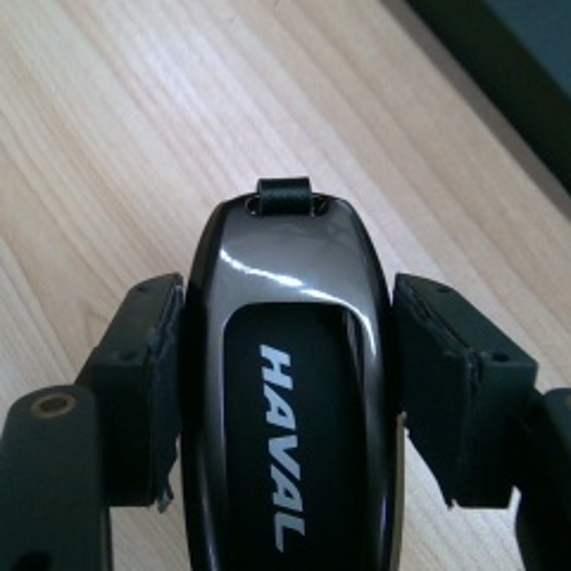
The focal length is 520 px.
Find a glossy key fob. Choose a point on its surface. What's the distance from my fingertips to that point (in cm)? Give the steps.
Where the fingertips would meet: at (285, 315), depth ≈ 11.2 cm
Glossy key fob: at (289, 386), depth ≈ 8.6 cm
Forward = object depth - fingertip depth = 8.6 - 11.2 = -2.6 cm
Right of the fingertips ≈ -0.1 cm
Down from the fingertips ≈ 1.0 cm
Distance = √(forward² + right² + down²) = √((-2.6)² + (-0.1)² + 1.0²) = 2.8 cm
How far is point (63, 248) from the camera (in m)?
0.182
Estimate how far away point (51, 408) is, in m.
0.068
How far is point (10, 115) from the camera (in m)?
0.189
